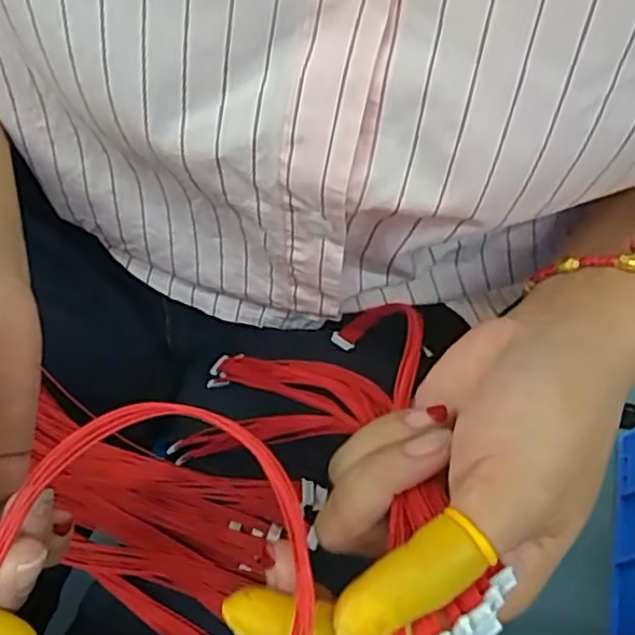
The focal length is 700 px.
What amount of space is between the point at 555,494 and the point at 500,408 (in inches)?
1.16

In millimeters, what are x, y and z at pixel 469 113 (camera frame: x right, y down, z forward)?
(44, -58, 223)

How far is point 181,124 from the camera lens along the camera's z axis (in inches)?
9.58

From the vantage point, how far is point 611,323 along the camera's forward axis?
0.240m

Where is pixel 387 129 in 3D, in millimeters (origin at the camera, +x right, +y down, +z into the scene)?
(21, -57, 232)

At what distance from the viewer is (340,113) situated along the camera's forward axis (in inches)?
9.02

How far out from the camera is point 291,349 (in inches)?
14.98

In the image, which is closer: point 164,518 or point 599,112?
point 599,112

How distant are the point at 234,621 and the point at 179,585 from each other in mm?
109

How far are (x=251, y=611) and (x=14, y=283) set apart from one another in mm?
136

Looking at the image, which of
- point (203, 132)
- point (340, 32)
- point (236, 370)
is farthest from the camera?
point (236, 370)

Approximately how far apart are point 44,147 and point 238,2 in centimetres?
12.8

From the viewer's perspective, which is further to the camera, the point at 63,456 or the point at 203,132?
the point at 203,132

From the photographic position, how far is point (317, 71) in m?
0.226

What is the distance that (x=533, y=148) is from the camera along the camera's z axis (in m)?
0.227

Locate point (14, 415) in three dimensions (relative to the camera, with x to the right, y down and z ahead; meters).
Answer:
(-0.107, 0.035, 0.239)

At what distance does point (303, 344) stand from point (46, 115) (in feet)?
0.534

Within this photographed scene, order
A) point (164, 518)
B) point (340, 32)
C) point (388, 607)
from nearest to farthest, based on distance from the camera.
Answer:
1. point (388, 607)
2. point (340, 32)
3. point (164, 518)

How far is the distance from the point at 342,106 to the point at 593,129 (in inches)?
2.94

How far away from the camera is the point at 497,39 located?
21.2 cm

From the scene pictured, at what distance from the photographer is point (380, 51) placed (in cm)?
22.2

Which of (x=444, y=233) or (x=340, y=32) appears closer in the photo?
(x=340, y=32)

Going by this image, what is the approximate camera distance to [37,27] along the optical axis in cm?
23.2
